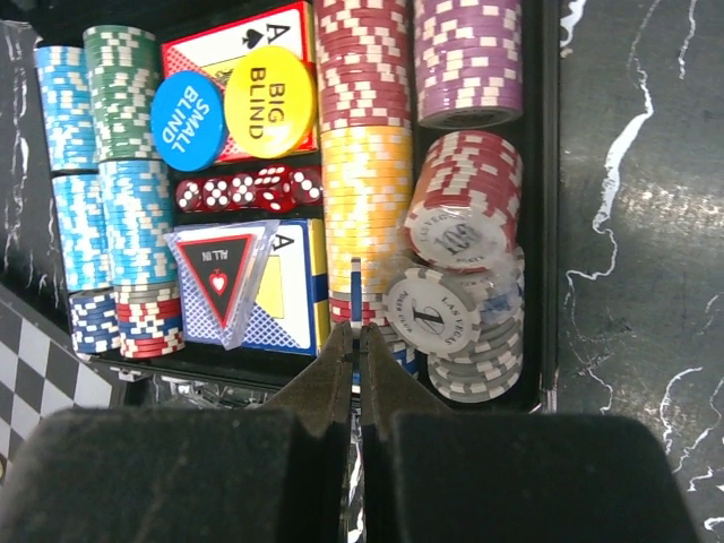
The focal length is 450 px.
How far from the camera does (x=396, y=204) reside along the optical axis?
180 mm

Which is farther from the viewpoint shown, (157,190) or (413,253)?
(157,190)

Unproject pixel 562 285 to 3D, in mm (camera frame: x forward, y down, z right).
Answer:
(194, 4, 88)

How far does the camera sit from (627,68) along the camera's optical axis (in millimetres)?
173

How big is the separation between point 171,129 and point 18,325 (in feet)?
0.771

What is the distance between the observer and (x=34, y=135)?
33.7 cm

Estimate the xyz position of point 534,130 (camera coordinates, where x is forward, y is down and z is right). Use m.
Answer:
(0.164, -0.054, 0.064)

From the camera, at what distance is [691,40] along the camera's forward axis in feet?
0.536

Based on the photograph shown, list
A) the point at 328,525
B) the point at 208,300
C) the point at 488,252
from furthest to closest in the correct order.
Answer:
the point at 208,300 → the point at 488,252 → the point at 328,525

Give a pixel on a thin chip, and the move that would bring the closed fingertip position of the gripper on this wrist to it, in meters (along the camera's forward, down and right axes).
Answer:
[356, 283], offset (-0.010, -0.017, 0.000)

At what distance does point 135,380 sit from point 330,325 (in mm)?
150

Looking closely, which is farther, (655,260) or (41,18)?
(41,18)

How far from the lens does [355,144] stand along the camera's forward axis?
0.175 m

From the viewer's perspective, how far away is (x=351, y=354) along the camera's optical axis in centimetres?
11.4

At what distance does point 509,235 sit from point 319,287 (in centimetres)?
9.4

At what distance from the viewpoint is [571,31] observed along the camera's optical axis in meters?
0.179

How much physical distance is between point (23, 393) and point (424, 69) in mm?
395

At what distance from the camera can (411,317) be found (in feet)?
0.564
